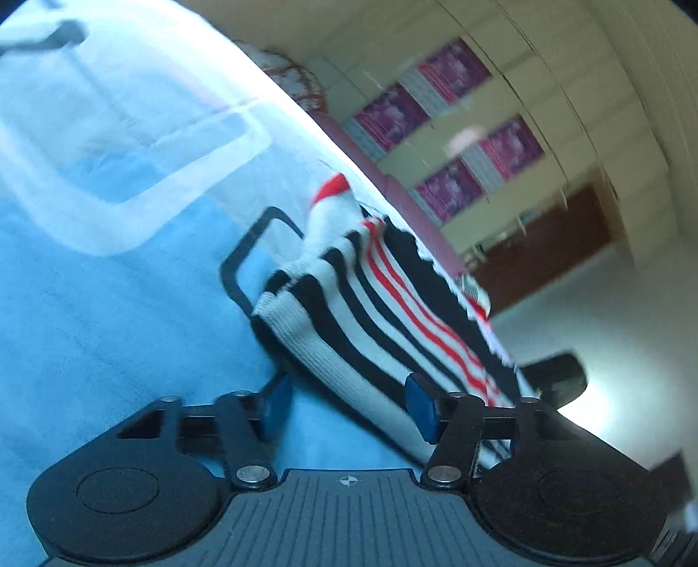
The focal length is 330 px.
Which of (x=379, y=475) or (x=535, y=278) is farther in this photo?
(x=535, y=278)

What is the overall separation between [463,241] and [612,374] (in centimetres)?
190.8

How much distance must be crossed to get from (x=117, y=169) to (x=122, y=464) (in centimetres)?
14.8

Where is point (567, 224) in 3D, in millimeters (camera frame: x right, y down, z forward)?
(2392, -878, 2941)

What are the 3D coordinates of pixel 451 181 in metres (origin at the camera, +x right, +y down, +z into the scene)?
(0.821, -1.007, 2.454)

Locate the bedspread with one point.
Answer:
(109, 283)

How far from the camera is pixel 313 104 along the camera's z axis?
4.719ft

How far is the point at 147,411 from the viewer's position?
0.260 ft

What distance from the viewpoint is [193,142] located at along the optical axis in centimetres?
19.0

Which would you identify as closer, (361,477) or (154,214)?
(361,477)

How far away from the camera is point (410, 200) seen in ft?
6.54

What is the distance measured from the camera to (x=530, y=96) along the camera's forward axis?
188.5 centimetres

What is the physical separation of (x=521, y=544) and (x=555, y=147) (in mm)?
2977

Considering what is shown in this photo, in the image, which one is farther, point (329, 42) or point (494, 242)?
point (494, 242)

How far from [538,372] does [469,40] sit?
9.608 ft

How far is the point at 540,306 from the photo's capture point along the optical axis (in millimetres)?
3406

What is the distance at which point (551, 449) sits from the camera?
0.06m

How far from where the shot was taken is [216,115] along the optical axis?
0.23 metres
